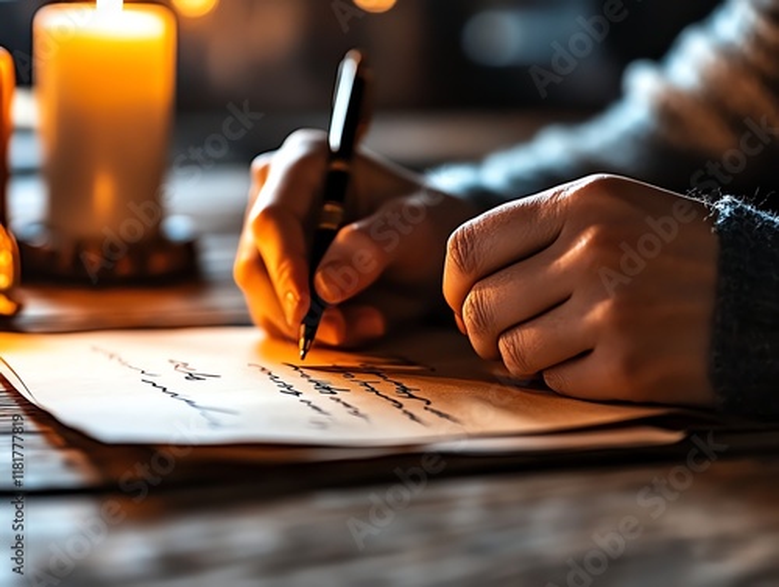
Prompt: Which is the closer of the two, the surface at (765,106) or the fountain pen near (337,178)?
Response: the fountain pen near (337,178)

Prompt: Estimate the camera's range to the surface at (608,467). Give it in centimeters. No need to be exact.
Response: 61 centimeters

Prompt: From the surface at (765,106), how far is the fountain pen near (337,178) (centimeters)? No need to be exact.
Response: 26 centimeters

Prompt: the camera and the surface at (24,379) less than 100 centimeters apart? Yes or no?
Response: yes

